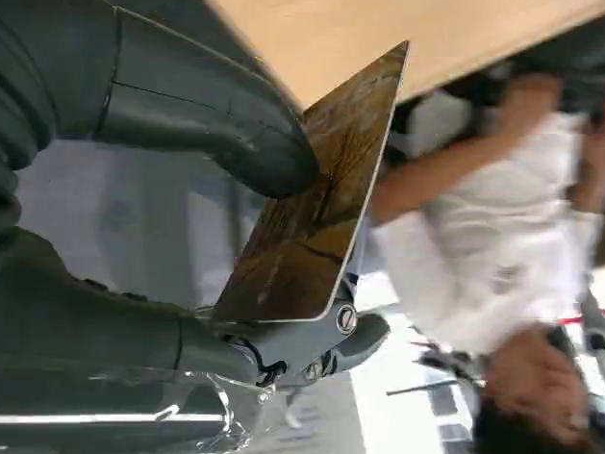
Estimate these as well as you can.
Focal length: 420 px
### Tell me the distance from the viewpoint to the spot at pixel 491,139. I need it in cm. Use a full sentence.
The estimated depth of the spot at pixel 491,139 from the camera is 76.4 centimeters.

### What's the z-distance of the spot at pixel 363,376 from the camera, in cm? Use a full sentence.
The spot at pixel 363,376 lies at roughly 532.1 centimeters from the camera.

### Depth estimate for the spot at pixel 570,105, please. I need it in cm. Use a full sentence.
From where the picture was taken, the spot at pixel 570,105 is about 79.1 centimeters away.

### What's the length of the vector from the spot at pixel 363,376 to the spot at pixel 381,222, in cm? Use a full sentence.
The spot at pixel 381,222 lies at a distance from the spot at pixel 363,376 of about 491.5 centimeters.

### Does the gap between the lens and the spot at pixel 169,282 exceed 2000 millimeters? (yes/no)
no

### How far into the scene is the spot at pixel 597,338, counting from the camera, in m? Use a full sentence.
In camera coordinates, the spot at pixel 597,338 has a depth of 1.367 meters.

